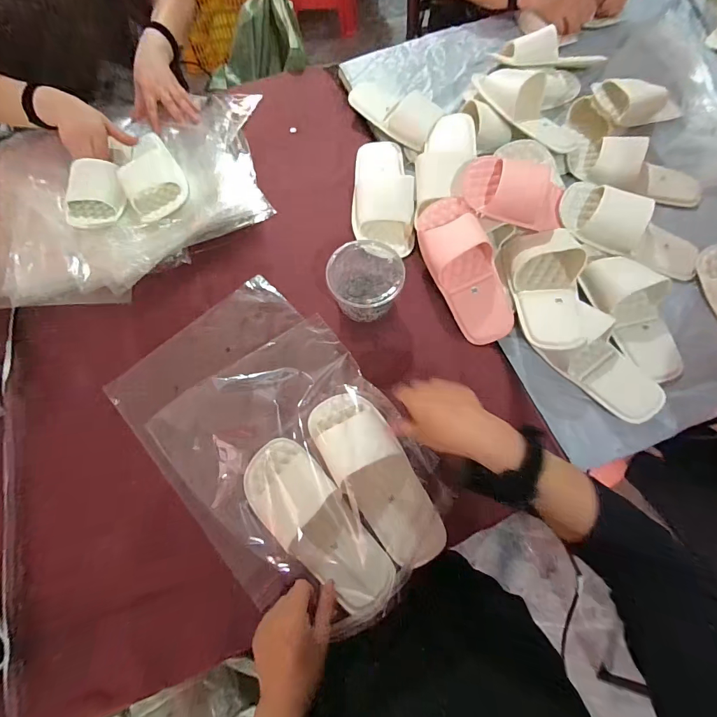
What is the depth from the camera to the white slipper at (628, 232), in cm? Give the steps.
Edges: (560, 200), (698, 253)
Physical span parallel to the image plane ≈ 23.6 cm
Span in the image = √((698 − 560)² + (253 − 200)²) = 148 px
Focal length ≈ 360 px
Distance from the camera = focal length × physical span / span in the image = 360 × 23.6 / 148 = 57.4 cm
